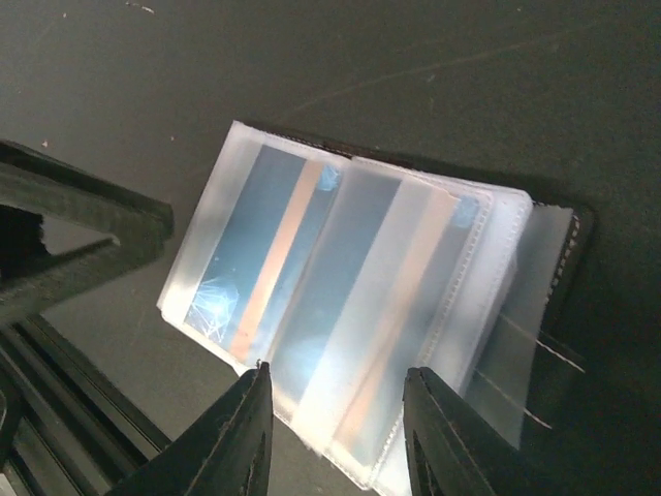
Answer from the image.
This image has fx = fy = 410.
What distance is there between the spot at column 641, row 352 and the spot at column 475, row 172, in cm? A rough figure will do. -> 7 centimeters
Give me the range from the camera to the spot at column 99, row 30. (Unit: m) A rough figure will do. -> 0.30 meters
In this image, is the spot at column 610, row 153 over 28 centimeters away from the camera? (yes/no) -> no
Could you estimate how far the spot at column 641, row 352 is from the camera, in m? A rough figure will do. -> 0.11 meters
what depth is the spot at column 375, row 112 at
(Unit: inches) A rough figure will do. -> 6 inches
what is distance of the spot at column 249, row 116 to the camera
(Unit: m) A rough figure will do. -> 0.20 meters
